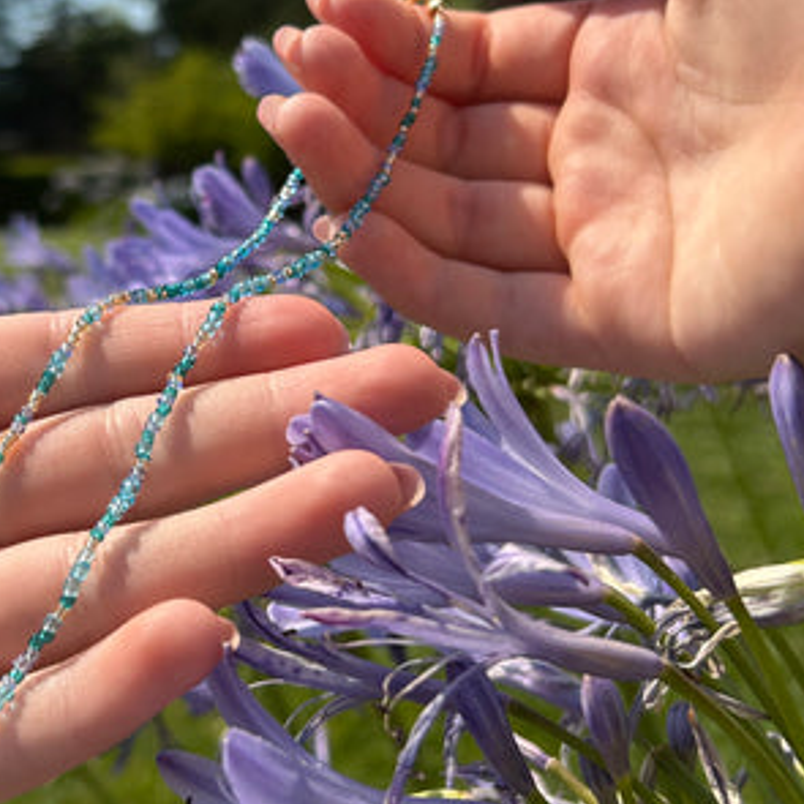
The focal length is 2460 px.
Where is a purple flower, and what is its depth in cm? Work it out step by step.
Location: (489, 472)
Opposite edges: (309, 410), (663, 538)
Span in the image = √((663 − 309)² + (538 − 410)²) = 376 px
Physical span ≈ 5.3 cm
Depth = focal length × physical span ÷ span in the image = 2460 × 5.3 ÷ 376 = 34.7 cm
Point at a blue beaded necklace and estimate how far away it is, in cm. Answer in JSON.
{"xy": [143, 442], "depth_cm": 40.6}
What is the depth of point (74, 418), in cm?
42.2
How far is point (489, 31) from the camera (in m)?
0.53
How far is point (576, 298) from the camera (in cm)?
48.2
